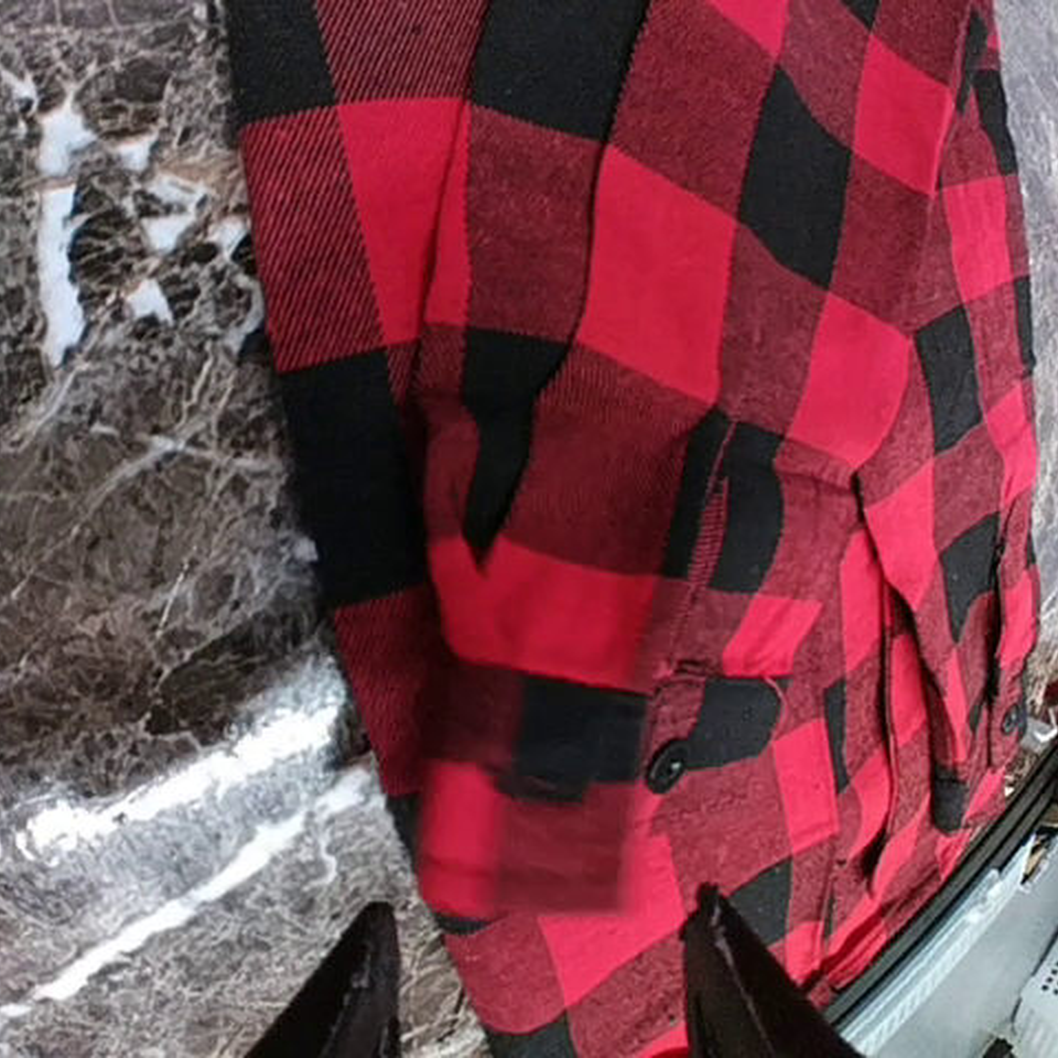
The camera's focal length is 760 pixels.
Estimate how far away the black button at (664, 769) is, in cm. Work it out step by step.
Actual span ≈ 1.2 cm
Endpoints: (651, 788), (684, 744)
Span in pixels = √((684 − 651)² + (788 − 744)²) = 55 px
Depth = focal length × actual span ÷ span in pixels = 760 × 1.2 ÷ 55 = 16.6 cm
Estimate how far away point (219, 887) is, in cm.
12.1
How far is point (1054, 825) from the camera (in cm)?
42.1
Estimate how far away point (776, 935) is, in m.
0.203
